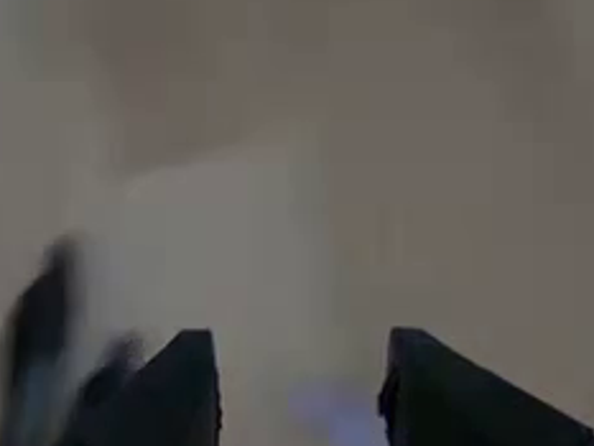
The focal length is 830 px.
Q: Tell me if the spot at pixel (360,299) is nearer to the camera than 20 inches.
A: yes
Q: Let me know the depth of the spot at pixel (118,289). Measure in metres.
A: Close to 0.211 metres.
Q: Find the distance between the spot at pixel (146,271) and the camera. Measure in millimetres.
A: It's about 212 millimetres away.
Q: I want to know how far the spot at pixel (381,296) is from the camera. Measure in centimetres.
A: Close to 21.6 centimetres.
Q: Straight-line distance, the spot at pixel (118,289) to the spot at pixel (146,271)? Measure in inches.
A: My estimate is 0.3 inches.
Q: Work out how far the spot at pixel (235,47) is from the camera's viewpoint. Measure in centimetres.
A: I'd say 22.9 centimetres.
